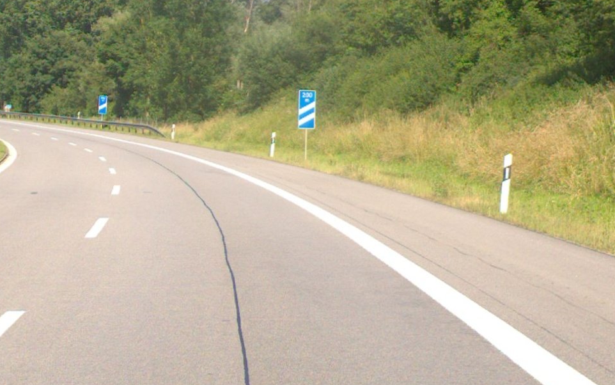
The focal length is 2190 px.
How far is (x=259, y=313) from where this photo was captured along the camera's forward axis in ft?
58.3

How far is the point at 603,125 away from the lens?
5195 cm

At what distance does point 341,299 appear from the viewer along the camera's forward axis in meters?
18.8

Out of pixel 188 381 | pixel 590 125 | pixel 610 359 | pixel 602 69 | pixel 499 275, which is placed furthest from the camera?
pixel 602 69

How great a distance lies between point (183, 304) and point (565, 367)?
5374mm

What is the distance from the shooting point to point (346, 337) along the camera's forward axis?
1568 cm

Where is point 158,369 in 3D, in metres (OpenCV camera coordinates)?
(-0.93, 1.10, 13.68)

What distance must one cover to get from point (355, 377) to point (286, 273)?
896cm

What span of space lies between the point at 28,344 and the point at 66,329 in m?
1.32

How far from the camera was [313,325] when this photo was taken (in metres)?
16.6

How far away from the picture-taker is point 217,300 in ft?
61.4

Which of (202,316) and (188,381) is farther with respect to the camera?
(202,316)

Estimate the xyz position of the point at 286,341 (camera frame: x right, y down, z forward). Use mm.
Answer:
(-150, 1032, 15297)

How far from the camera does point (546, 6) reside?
76.6 metres

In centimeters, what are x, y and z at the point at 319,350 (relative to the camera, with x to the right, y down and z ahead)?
(8, 106, 1478)

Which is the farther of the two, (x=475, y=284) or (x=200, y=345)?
(x=475, y=284)

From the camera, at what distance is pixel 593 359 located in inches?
565

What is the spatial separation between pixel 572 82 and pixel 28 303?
4756 centimetres

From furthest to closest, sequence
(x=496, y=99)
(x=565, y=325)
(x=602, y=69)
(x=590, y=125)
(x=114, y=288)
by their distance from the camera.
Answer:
1. (x=496, y=99)
2. (x=602, y=69)
3. (x=590, y=125)
4. (x=114, y=288)
5. (x=565, y=325)

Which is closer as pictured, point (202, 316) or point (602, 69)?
point (202, 316)

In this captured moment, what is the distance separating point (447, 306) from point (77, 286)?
3839 mm

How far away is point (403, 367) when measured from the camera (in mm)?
13758

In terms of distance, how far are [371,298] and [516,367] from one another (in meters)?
5.15
